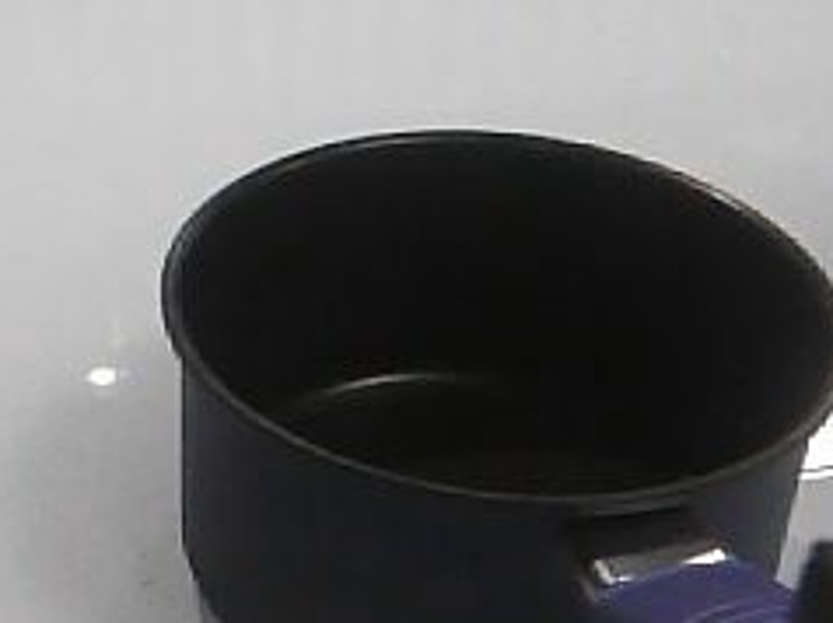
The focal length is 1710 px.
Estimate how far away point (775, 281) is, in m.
0.442
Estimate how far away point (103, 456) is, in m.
0.505
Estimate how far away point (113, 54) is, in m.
0.744
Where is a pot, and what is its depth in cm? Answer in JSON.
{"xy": [512, 383], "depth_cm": 51.9}
